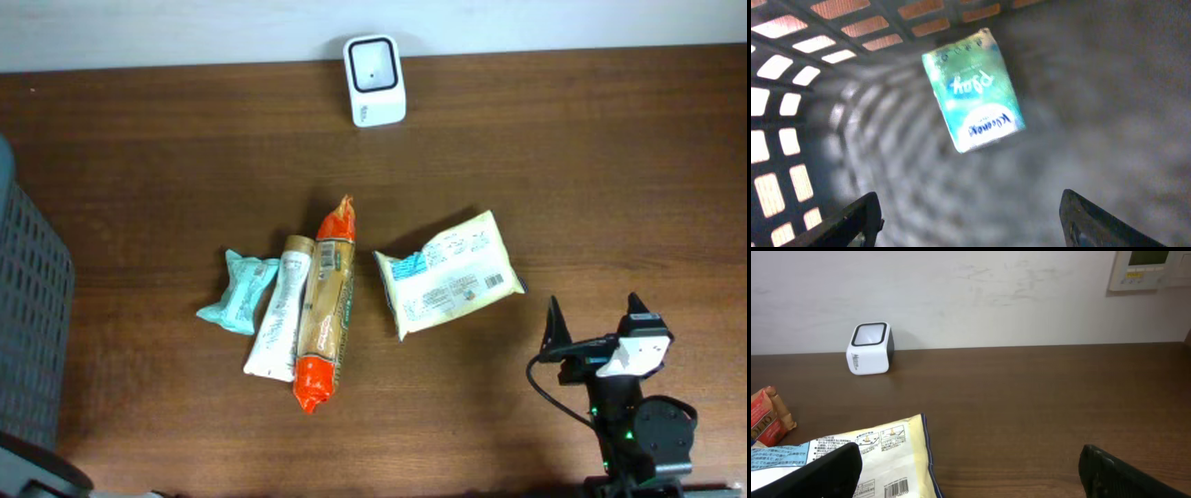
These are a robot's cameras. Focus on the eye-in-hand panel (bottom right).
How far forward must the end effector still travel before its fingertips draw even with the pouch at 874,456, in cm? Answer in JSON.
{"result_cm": 12.9}

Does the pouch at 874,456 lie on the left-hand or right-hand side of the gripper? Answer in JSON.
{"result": "left"}

